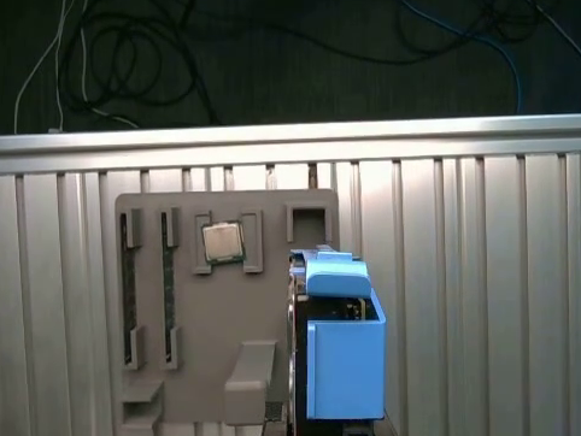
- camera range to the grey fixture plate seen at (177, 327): 44.1 cm
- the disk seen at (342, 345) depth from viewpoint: 11.5 cm
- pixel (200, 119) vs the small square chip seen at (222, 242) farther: pixel (200, 119)
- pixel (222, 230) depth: 43.5 cm
